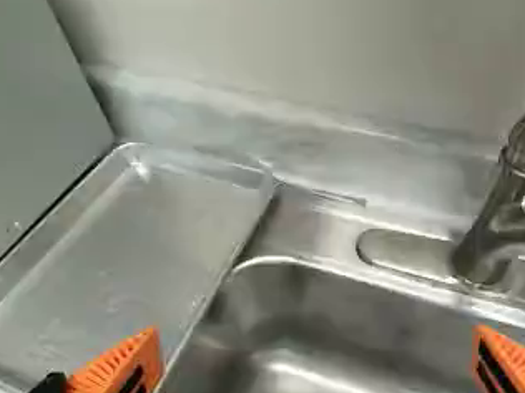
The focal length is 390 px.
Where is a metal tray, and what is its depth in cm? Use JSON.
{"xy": [130, 254], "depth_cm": 46.0}
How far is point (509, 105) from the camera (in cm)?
39.2
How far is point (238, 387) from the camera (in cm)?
53.0
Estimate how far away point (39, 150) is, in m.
0.423
